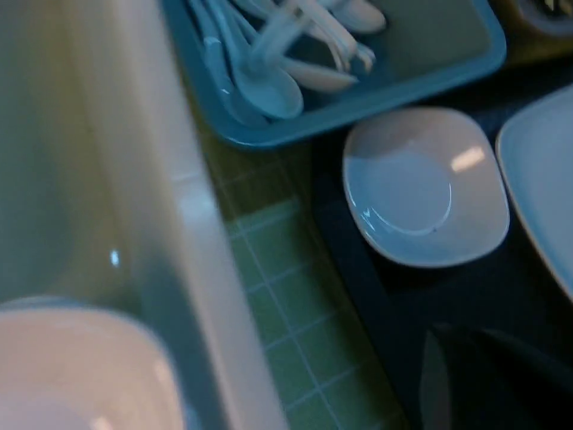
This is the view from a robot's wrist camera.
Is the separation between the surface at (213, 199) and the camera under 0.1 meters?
No
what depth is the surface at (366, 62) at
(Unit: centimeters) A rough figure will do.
43
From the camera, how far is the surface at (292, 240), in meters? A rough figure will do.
0.38
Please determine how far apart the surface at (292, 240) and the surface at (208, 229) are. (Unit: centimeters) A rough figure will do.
16
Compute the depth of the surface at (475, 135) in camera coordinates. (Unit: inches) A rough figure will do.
17
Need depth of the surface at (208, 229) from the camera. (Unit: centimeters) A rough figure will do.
22
